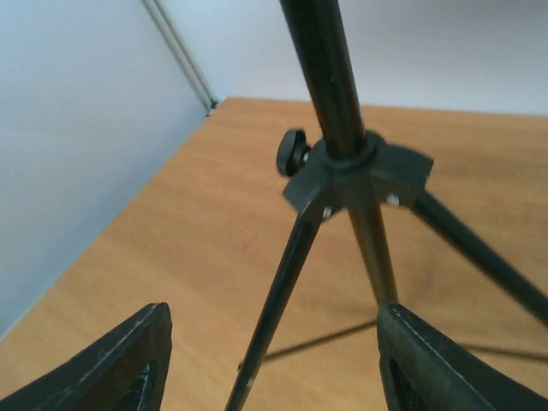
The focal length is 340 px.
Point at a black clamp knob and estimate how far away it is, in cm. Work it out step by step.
Pixel: (292, 156)
Opposite edges: (285, 176), (300, 129)
Span in pixels = sqrt((300 - 285)^2 + (176 - 129)^2) = 49 px
Real span: about 2.6 cm
Depth = focal length * real span / span in pixels = 340 * 2.6 / 49 = 18.0 cm
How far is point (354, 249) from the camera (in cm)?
41.6
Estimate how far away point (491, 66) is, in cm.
42.6
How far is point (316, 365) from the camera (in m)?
0.346
